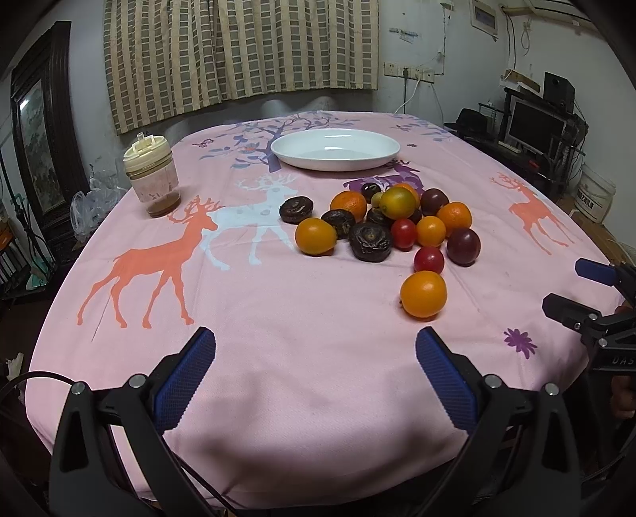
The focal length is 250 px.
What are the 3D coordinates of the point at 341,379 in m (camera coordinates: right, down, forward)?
(0.018, 0.078, 0.150)

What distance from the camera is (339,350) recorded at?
0.168 meters

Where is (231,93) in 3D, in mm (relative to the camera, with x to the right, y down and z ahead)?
(-383, -769, 878)

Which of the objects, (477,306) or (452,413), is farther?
(477,306)

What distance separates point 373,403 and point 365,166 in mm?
340

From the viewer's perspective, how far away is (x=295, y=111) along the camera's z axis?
1.114 metres

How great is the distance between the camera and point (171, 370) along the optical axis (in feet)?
0.234

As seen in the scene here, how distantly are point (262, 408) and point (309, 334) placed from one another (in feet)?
0.219

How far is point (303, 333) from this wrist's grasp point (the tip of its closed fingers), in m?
0.055

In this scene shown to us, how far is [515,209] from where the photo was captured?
30.9 cm

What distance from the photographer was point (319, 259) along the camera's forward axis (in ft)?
0.791

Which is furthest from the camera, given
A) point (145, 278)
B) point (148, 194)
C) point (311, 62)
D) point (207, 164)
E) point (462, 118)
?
point (462, 118)

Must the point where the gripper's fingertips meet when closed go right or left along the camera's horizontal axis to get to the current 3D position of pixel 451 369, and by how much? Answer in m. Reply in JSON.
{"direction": "right", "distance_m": 0.050}

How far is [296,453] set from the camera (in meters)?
0.110

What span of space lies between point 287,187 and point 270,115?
1.005 meters

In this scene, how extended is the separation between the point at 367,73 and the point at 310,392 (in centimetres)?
130.5

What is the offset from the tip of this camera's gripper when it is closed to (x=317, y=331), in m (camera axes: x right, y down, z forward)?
(0.002, 0.019, 0.052)

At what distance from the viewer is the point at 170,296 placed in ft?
0.700

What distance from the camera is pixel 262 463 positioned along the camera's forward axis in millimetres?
105

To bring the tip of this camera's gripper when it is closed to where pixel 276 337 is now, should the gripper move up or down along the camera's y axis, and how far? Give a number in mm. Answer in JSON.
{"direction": "down", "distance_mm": 23}

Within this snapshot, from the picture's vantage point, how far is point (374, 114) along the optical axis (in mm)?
780

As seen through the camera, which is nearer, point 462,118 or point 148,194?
point 148,194

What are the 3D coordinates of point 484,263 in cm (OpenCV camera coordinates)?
(18.7, 0.2, 22.3)

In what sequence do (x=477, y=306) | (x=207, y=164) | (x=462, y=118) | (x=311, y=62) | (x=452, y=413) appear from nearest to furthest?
(x=452, y=413), (x=477, y=306), (x=207, y=164), (x=311, y=62), (x=462, y=118)

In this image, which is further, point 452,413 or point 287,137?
point 287,137

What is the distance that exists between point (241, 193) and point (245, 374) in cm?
28.3

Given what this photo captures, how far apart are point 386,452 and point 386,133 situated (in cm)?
72.0
